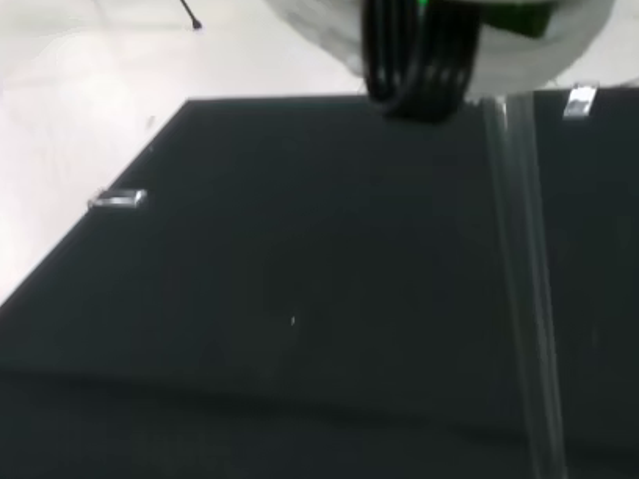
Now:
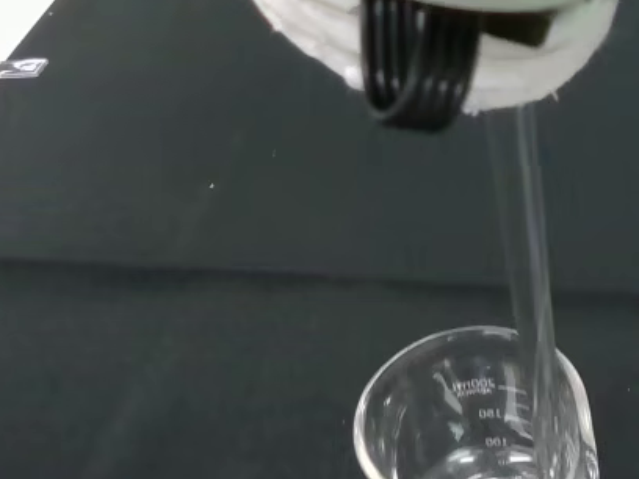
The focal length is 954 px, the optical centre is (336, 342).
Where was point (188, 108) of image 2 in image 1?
[274, 246]
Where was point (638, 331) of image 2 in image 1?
out of view
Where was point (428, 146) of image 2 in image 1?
[498, 297]
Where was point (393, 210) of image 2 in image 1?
[464, 356]
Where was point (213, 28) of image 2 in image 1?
[301, 173]
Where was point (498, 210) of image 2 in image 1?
[563, 364]
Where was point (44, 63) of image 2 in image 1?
[143, 194]
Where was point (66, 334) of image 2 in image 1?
[152, 451]
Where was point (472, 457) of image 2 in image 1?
out of view
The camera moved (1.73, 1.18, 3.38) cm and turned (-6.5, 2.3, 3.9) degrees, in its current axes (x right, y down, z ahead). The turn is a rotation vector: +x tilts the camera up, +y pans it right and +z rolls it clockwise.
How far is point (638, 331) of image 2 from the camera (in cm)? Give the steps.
In image 1: out of view, so can't triangulate
Depth ≈ 40.1 cm
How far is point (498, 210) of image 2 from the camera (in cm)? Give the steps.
In image 1: (563, 364)
Lens distortion: small
Without the rotation = (563, 364) rotated by (6.5, -2.3, -3.9) degrees = (521, 242)
Disparity in y = 242 − 210 = 32 px
Pixels from centre = 242 − 342 = -100 px
Depth = (focal length × move down − pixels from centre × move ahead) / disparity = (954 × 1.18 − (-100) × 3.38) / 32 = (1125.72 − (-338)) / 32 = 1463.72 / 32 = 45.7 cm
